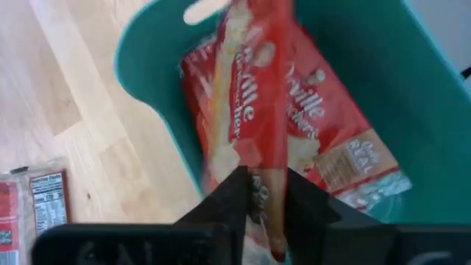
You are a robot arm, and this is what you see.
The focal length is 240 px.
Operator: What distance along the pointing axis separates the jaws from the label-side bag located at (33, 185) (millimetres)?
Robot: I'd say 157 millimeters.
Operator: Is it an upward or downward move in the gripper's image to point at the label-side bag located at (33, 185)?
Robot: Down, as the camera sees it.
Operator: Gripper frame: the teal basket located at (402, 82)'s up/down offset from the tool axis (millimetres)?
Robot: Offset is 32 millimeters up.
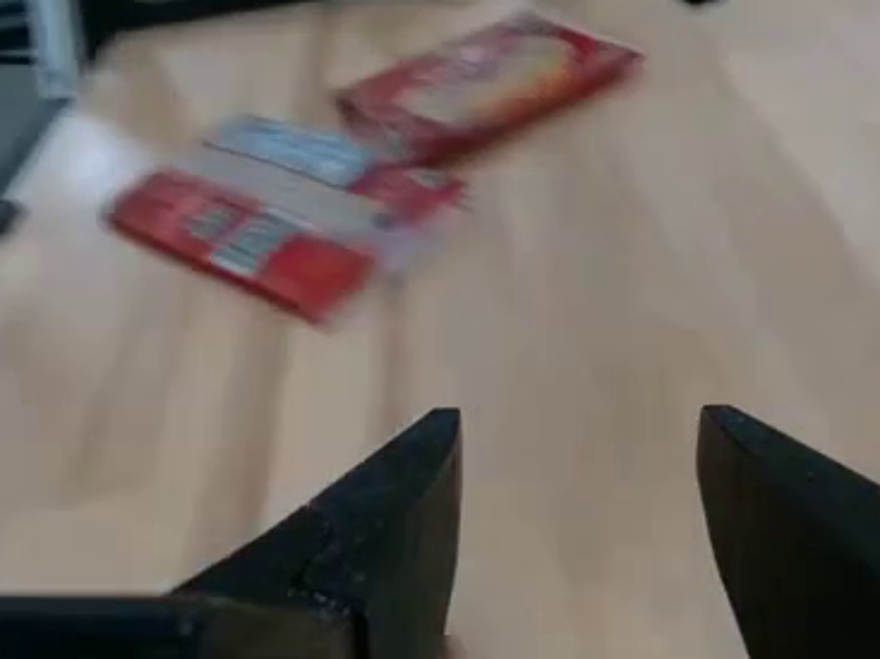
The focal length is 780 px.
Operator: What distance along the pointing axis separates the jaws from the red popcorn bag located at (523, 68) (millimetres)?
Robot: I'd say 360 millimeters.
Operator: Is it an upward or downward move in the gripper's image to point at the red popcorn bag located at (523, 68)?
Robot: Up, as the camera sees it.
